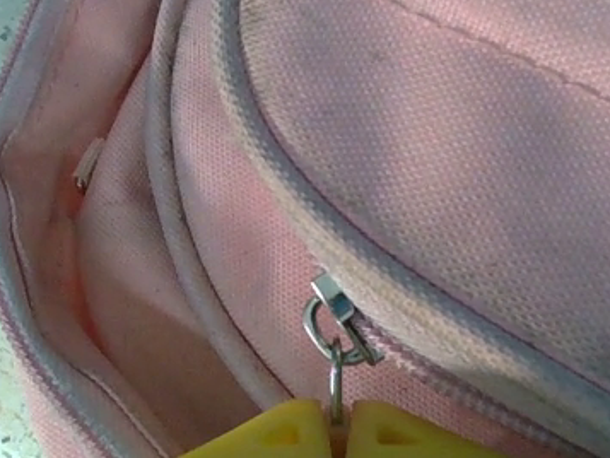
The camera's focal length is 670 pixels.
Could you check which is nearer to the camera, pixel 46,361 or pixel 339,450?
Pixel 339,450
Could you check which is nearer to the camera, pixel 64,192 or pixel 274,223?
Pixel 274,223
What's the camera depth reading for pixel 168,166?
0.126 metres
What distance separates pixel 291,380 from the camera?
0.111 metres
